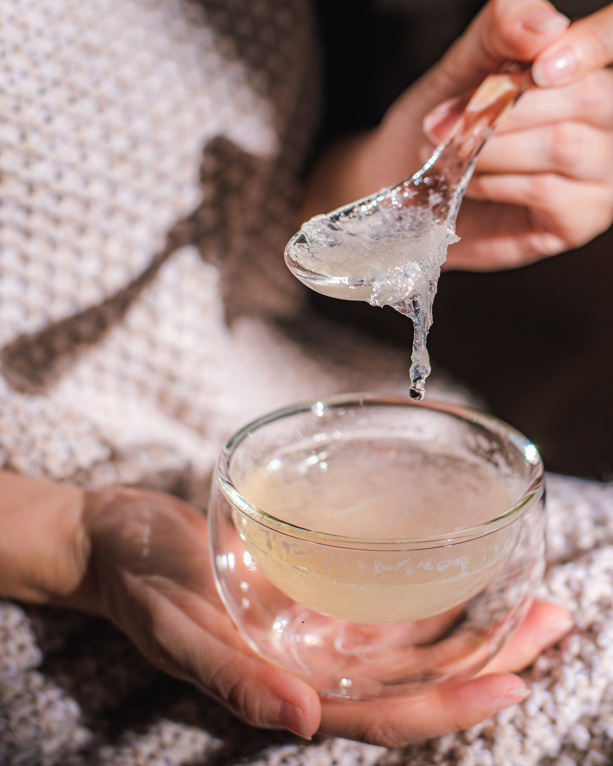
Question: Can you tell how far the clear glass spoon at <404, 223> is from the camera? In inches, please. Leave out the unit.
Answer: 12.1

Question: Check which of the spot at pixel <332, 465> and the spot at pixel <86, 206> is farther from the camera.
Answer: spot at pixel <86, 206>

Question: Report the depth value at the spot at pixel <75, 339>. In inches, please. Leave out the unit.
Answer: 14.6

